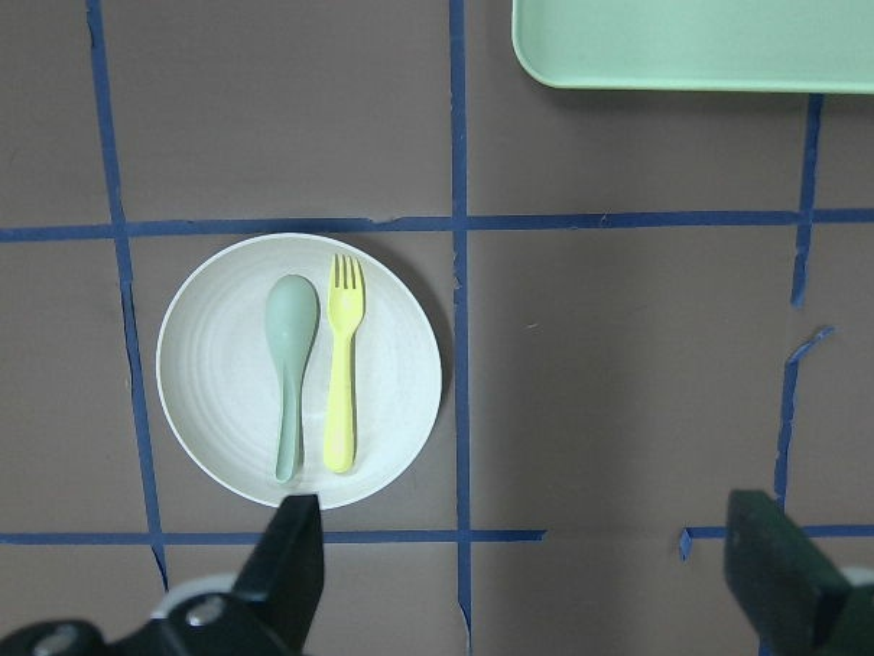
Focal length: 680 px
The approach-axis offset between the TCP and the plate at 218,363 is 32.7 centimeters.
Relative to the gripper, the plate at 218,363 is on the left.
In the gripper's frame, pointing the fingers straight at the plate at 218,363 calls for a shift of 20.5 centimeters to the left and 4.4 centimeters down.
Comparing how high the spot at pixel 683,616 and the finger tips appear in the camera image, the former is lower.
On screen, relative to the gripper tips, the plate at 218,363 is higher.
